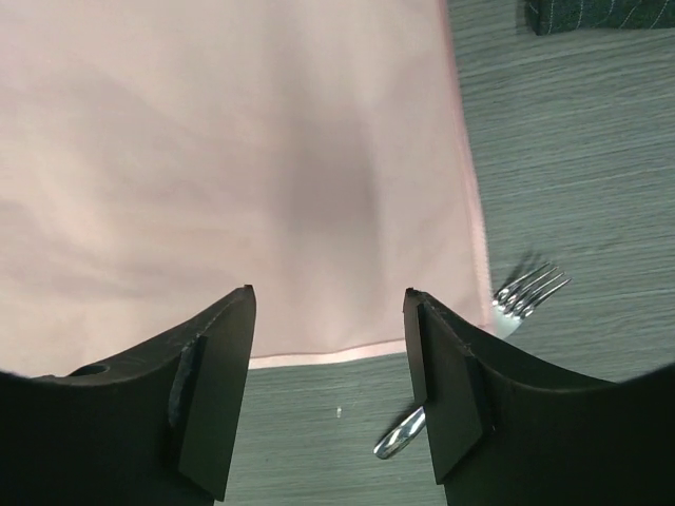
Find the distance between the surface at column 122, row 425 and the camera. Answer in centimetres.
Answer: 6.0
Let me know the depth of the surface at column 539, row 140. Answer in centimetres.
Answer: 21.3
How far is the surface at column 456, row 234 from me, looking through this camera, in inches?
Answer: 9.1
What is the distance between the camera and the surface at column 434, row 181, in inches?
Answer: 8.8
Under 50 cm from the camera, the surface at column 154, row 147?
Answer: yes
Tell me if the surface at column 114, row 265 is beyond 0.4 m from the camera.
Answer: no
